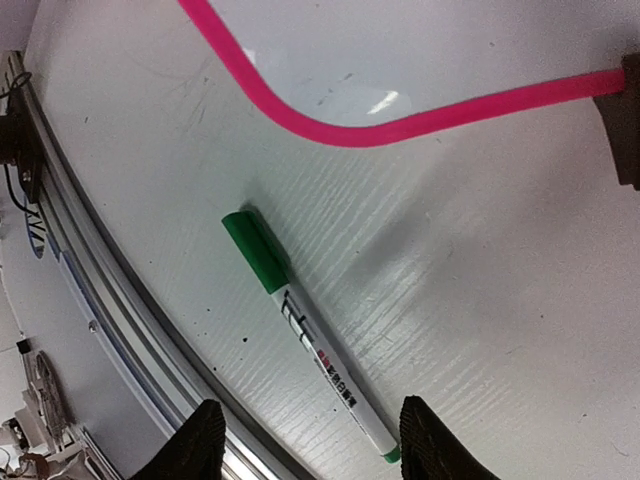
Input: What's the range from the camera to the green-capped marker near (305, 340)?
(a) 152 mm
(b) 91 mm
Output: a
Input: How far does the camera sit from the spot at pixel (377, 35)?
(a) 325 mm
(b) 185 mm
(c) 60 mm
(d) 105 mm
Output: c
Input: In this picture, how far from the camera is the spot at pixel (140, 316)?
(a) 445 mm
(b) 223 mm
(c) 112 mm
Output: b
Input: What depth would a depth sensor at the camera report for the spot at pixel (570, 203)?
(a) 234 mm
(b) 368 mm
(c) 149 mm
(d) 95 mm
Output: d
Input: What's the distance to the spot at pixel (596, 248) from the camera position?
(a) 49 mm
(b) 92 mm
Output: b
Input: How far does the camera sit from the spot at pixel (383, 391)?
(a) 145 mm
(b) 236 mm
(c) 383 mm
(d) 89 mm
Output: a
